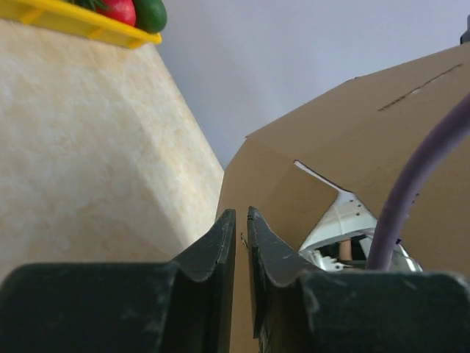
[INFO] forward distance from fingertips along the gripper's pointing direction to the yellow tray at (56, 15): 31.3 centimeters
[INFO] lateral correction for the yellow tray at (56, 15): left
